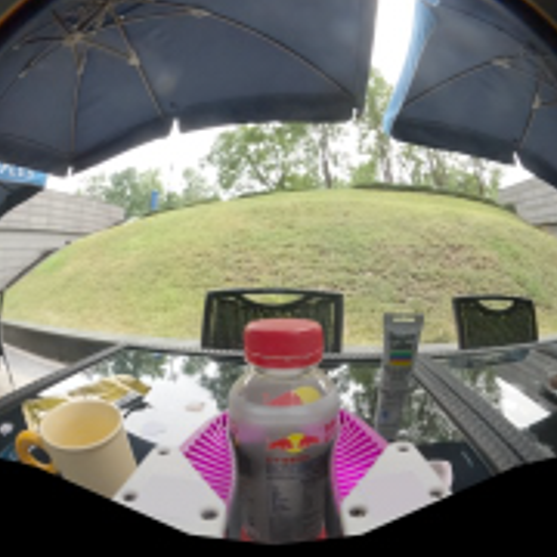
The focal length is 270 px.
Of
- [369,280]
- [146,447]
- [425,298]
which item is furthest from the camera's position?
[369,280]

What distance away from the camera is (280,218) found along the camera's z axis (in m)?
4.552

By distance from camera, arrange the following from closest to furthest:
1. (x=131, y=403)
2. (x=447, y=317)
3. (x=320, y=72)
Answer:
(x=131, y=403), (x=320, y=72), (x=447, y=317)

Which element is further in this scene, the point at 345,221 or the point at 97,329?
the point at 345,221

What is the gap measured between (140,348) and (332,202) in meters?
4.678

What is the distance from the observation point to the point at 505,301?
31.03 inches

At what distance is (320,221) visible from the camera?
171.75 inches

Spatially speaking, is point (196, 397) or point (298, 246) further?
point (298, 246)

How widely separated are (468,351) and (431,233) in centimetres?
393.6

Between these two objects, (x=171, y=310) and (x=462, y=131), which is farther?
(x=171, y=310)

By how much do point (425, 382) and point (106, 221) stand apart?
7.157m

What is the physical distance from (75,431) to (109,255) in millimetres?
5249

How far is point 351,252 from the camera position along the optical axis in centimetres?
366.1

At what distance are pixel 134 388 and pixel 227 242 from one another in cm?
385.8

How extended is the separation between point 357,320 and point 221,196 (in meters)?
3.780

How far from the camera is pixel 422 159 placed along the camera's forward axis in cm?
433.5

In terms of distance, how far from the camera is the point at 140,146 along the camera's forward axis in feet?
5.450

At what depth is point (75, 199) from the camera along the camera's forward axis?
5.353m

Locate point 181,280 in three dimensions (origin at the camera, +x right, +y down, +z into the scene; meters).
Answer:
(-1.324, 0.005, 3.528)

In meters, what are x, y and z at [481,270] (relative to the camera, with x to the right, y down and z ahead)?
(2.980, -0.183, 3.146)

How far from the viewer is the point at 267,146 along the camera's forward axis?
491.1 centimetres

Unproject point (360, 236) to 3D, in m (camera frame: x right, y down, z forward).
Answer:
(1.233, -0.644, 3.933)

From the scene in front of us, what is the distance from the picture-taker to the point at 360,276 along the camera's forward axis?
10.719ft
